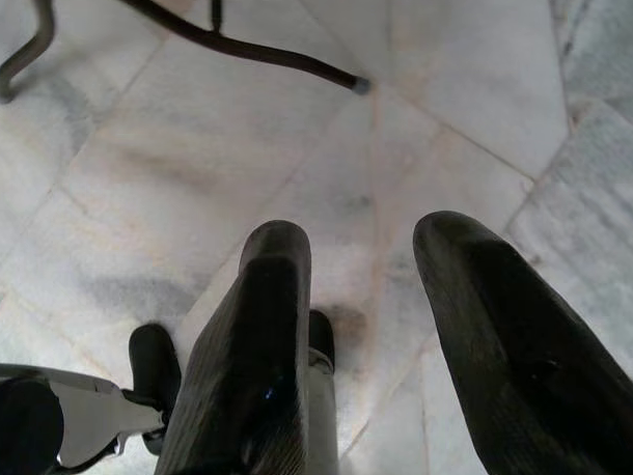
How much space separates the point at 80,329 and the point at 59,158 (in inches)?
11.29

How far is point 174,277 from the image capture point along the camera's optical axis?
2.188ft

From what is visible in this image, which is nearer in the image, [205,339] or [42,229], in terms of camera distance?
[205,339]

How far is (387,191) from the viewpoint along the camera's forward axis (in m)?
0.651

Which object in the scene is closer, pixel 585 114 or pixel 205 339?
pixel 205 339

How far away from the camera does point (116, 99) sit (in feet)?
2.286

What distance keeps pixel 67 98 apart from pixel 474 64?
67.5 centimetres

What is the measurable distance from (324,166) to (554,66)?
39.6 centimetres

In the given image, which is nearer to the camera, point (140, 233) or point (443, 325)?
point (443, 325)

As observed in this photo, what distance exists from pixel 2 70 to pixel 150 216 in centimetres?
29.5

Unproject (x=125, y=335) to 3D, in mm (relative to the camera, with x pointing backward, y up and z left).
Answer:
(-669, -156, 304)

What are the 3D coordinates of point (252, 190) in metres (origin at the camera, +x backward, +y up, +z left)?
(-0.666, 0.074, 0.101)

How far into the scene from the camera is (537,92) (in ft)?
2.132

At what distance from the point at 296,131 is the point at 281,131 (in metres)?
0.023

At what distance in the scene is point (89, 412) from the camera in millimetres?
402

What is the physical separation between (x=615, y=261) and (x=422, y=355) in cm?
32.5

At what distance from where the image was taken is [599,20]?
65.2cm

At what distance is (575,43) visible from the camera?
652 mm

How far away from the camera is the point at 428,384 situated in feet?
2.065

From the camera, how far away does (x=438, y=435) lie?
62.6 cm

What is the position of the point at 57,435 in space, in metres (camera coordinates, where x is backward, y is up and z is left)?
(-0.351, -0.164, 0.215)
